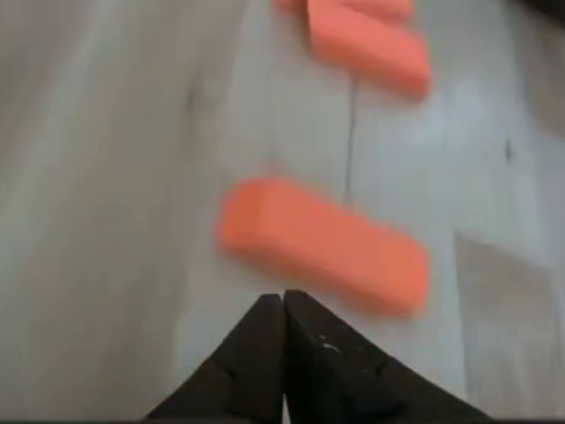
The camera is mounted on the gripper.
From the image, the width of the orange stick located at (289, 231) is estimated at 22 mm.
